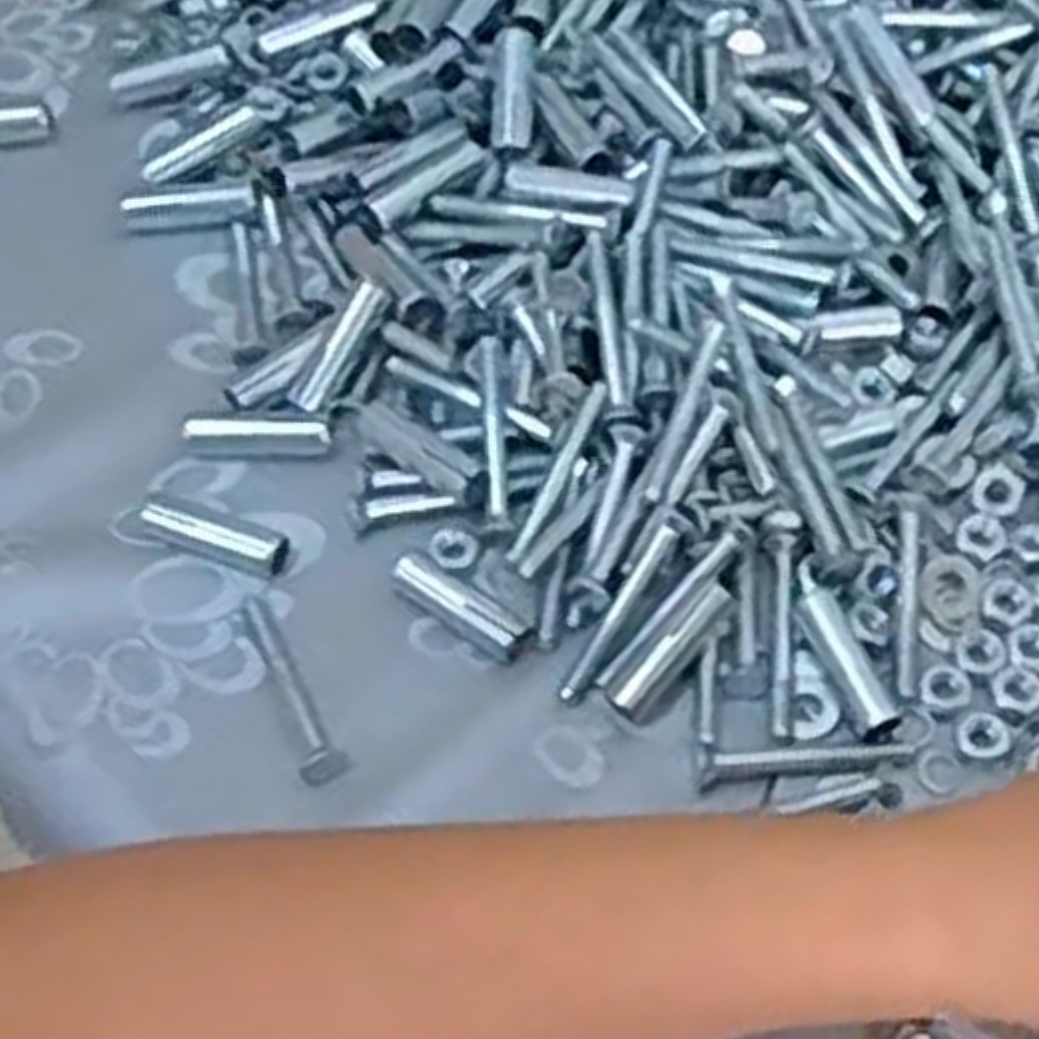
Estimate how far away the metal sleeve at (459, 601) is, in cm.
40.6
